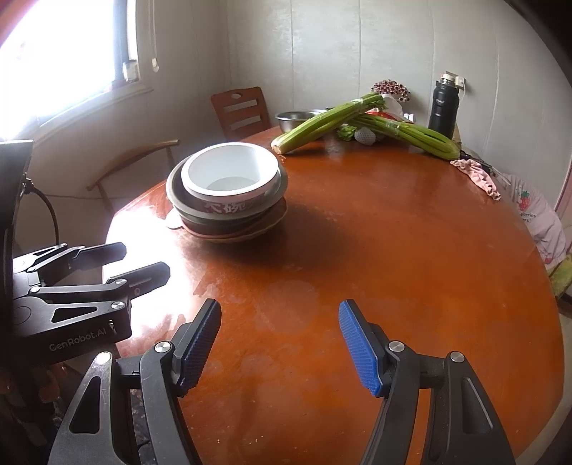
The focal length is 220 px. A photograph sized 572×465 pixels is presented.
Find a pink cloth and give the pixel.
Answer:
(476, 177)

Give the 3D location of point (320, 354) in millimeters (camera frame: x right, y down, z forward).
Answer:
(32, 91, 165)

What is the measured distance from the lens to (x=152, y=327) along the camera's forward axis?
18.2 centimetres

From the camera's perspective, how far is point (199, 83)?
100.3 cm

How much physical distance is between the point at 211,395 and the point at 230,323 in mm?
70

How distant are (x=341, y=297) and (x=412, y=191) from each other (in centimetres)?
28.9

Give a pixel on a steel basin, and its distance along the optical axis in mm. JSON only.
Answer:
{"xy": [295, 120], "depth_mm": 527}

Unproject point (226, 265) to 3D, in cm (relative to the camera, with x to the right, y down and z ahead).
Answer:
(-6.2, 2.3, 24.1)

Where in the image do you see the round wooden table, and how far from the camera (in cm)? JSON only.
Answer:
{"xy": [411, 250], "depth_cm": 24.7}

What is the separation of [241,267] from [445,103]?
80.0 cm

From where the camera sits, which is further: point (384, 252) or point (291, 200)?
point (291, 200)

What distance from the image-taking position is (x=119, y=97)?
63.1 cm

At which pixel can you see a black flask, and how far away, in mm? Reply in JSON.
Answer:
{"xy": [443, 104], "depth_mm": 472}

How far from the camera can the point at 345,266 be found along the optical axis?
235mm

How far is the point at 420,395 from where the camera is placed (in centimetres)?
12.5

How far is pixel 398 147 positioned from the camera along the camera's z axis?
0.561m

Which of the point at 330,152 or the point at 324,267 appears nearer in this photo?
the point at 324,267

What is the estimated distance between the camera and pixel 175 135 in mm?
1033

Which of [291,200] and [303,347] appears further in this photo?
[291,200]

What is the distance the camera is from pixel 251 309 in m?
0.199

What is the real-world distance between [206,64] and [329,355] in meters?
1.534
